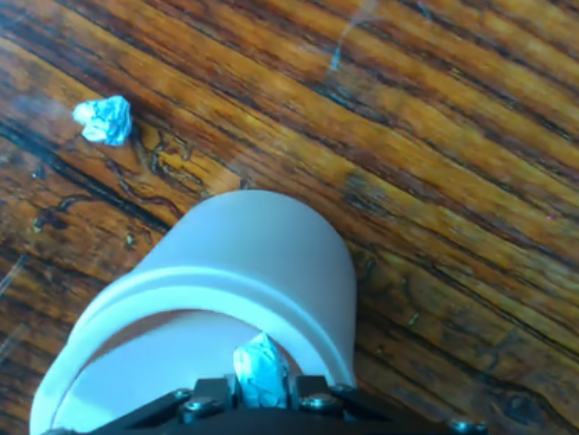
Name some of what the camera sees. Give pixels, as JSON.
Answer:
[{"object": "paper wad", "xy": [261, 366]}]

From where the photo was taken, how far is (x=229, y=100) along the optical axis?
1.211 feet

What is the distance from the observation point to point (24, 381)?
18.15 inches

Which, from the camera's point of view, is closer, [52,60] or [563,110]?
[563,110]

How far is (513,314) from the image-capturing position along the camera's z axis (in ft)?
1.272

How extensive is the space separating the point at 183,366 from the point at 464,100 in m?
0.211

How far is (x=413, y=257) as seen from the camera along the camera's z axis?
0.385 meters

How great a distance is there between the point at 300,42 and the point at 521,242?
0.173m

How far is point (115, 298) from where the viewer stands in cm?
25.8

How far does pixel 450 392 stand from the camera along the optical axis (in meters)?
0.412

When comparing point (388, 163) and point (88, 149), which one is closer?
point (388, 163)

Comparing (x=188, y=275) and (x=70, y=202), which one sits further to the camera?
(x=70, y=202)

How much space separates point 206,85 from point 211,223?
0.091 metres

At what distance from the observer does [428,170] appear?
366 mm

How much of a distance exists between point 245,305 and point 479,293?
0.191 meters

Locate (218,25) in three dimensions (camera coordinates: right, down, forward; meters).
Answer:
(-0.040, -0.109, 0.356)

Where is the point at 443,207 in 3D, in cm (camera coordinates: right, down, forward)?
(9.1, -0.6, 37.2)

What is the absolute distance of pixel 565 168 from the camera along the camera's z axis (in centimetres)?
35.5
